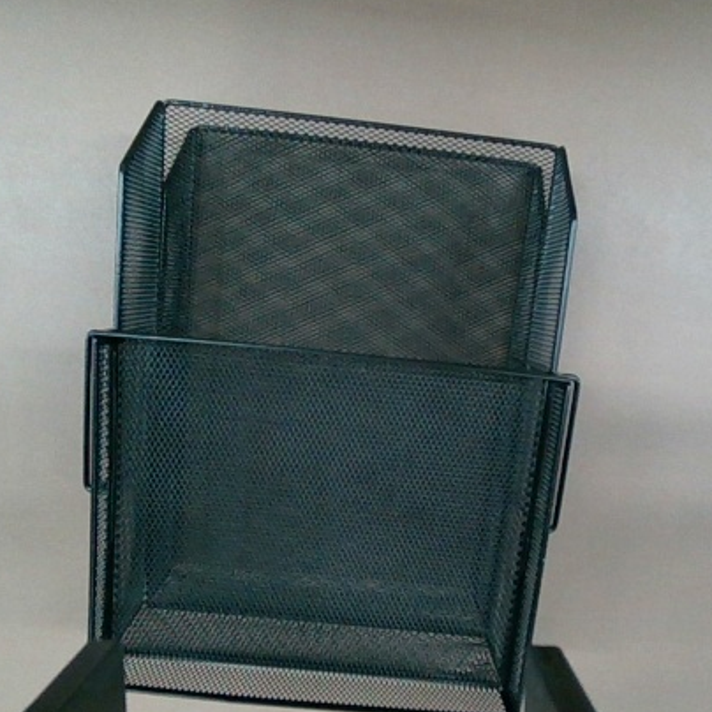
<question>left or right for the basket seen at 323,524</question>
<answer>left</answer>
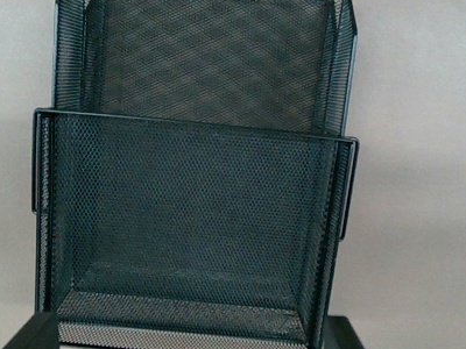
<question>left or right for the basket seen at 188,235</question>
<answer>left</answer>
